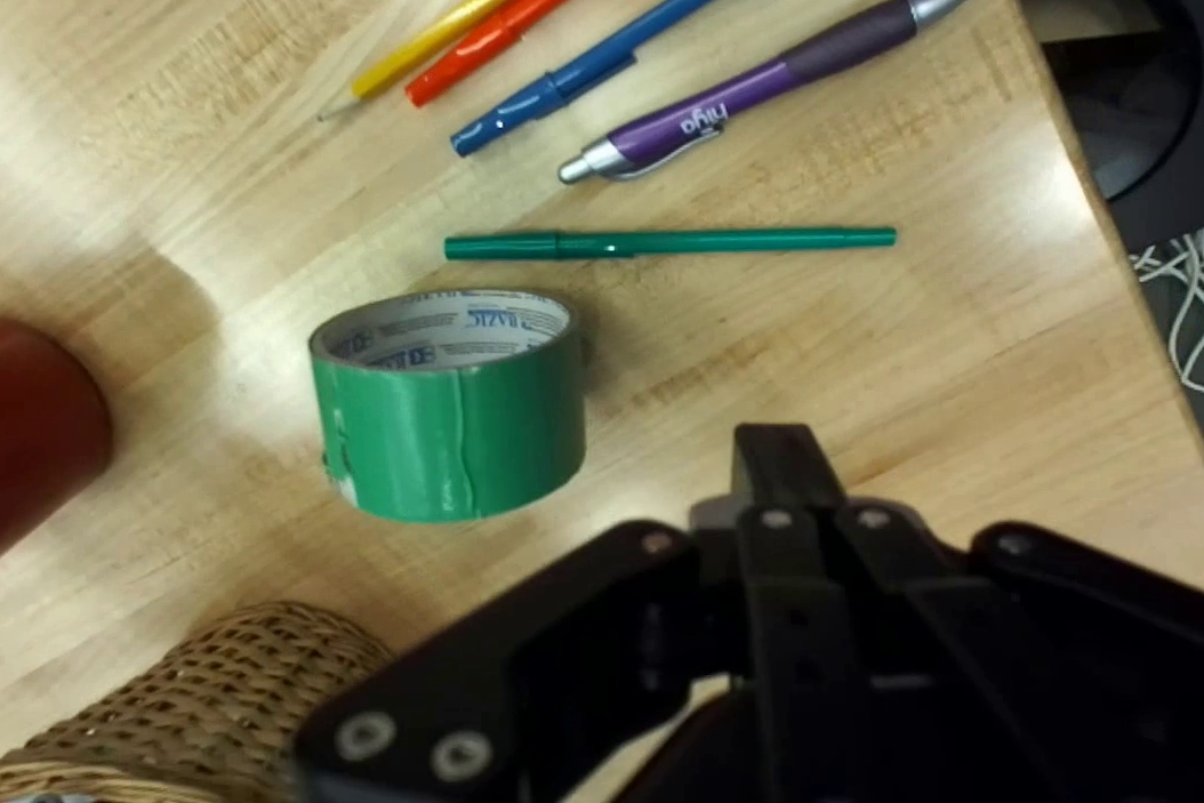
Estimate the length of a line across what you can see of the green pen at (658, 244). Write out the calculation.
Physical span ≈ 15.5 cm
Edges: (443, 247), (896, 241)
Apparent span = √((896 - 443)² + (247 - 241)²) = 453 px
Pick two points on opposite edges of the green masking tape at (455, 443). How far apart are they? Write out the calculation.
Physical span ≈ 7.2 cm
Edges: (320, 422), (584, 389)
Apparent span = √((584 - 320)² + (422 - 389)²) = 266 px
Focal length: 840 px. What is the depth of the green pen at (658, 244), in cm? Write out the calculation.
Depth = focal length · physical span / apparent span = 840 · 15.5 / 453 = 28.7 cm
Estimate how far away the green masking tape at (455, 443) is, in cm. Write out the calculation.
Depth = focal length · physical span / apparent span = 840 · 7.2 / 266 = 22.7 cm
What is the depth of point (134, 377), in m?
0.323
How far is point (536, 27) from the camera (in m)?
0.269
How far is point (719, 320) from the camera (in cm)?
30.4
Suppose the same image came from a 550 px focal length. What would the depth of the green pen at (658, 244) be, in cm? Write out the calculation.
Depth = focal length · physical span / apparent span = 550 · 15.5 / 453 = 18.8 cm
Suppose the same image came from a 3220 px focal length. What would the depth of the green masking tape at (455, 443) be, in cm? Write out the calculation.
Depth = focal length · physical span / apparent span = 3220 · 7.2 / 266 = 87.2 cm
